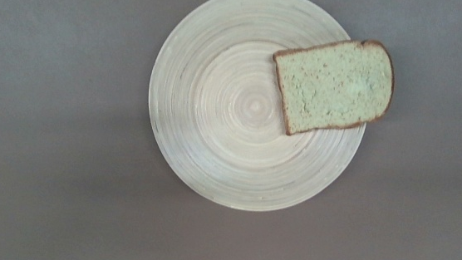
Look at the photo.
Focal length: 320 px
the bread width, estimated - 13.9 cm
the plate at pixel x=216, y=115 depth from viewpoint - 47.4 cm
